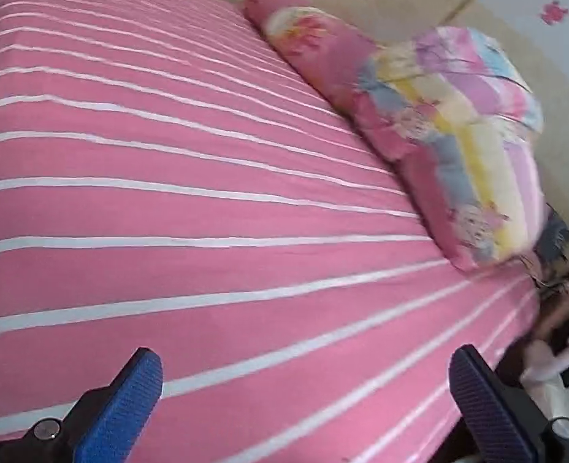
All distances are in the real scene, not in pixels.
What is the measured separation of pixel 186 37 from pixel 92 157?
1.698 ft

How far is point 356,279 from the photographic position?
0.500 meters

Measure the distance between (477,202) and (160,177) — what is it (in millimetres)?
645

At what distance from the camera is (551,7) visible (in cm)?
143.6

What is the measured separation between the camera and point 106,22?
1.844 ft

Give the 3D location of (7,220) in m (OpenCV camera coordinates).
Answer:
(-0.223, -0.012, 0.244)

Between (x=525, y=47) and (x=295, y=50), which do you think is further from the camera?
(x=525, y=47)

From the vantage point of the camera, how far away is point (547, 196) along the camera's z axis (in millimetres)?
1573

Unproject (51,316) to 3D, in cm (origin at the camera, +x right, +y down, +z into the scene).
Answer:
(-16.2, 5.7, 22.2)

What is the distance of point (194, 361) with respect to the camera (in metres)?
0.271

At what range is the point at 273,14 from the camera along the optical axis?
1109 mm

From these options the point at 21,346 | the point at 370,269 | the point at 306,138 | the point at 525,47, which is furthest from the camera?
the point at 525,47

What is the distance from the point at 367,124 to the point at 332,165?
0.258 metres

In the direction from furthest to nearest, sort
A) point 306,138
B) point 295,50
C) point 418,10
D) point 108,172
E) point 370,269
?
point 418,10
point 295,50
point 306,138
point 370,269
point 108,172

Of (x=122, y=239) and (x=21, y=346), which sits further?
(x=122, y=239)

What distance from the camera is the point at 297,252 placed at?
46.0 cm

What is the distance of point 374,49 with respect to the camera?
3.327ft

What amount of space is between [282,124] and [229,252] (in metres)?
0.383

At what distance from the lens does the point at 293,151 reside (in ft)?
2.121

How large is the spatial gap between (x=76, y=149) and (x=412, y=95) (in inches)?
28.09

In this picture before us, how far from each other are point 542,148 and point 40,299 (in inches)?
81.77

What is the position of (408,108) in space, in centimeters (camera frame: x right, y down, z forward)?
(27.8, -28.3, 79.9)

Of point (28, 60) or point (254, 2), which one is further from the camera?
point (254, 2)
